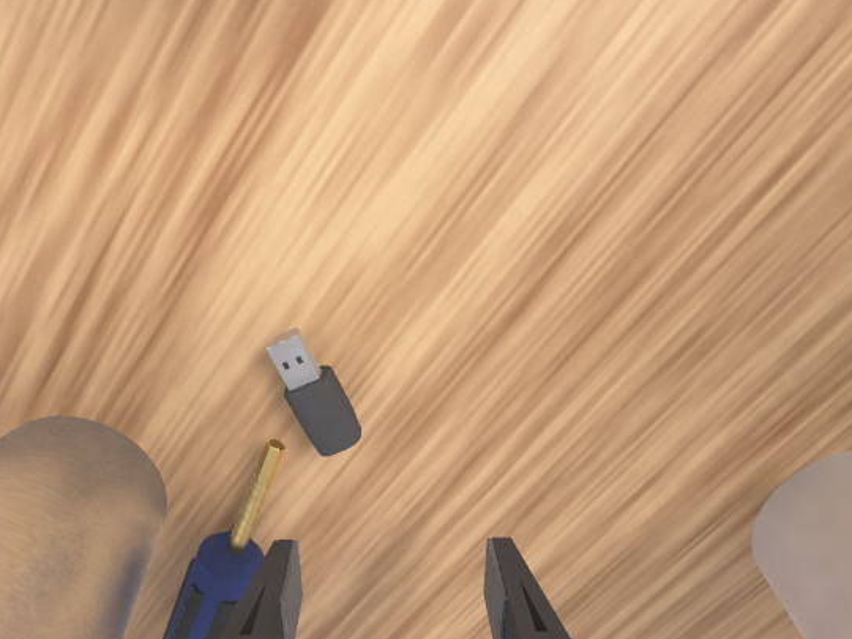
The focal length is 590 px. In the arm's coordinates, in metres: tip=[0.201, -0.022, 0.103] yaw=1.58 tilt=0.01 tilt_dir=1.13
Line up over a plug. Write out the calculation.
Plug: at (314, 395)
Going straight down, the gripper lands at: (390, 448)
Error right in the image ≈ -0.018 m
Error up in the image ≈ 0.022 m
Image right, in the arm's axes = (cos(yaw), sin(yaw)) = (cos(1.58), sin(1.58)) = (-0.009, 1.000)
Image up, in the arm's axes = (-sin(yaw), cos(yaw)) = (-1.000, -0.009)
Move = error right * image right + error up * image up = -0.018 * (-0.009, 1.000) + 0.022 * (-1.000, -0.009) = (-0.022, -0.018) m
New position = tip + move = (0.201, -0.022) + (-0.022, -0.018) = (0.179, -0.040) m
Distance to move = sqrt((-0.022)^2 + (-0.018)^2) = 0.028 m
Lined up before the move (within 0.02 m)? 0.028 >= 0.02, so no
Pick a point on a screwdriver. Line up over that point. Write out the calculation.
Screwdriver: at (213, 589)
Going straight down, the gripper lands at: (390, 448)
Error right in the image ≈ -0.046 m
Error up in the image ≈ -0.030 m
Image right, in the arm's axes = (cos(yaw), sin(yaw)) = (cos(1.58), sin(1.58)) = (-0.009, 1.000)
Image up, in the arm's axes = (-sin(yaw), cos(yaw)) = (-1.000, -0.009)
Move = error right * image right + error up * image up = -0.046 * (-0.009, 1.000) + (-0.030) * (-1.000, -0.009) = (0.030, -0.046) m
New position = tip + move = (0.201, -0.022) + (0.030, -0.046) = (0.231, -0.068) m
Distance to move = sqrt(0.030^2 + (-0.046)^2) = 0.055 m
Lined up before the move (within 0.02 m)? 0.055 >= 0.02, so no
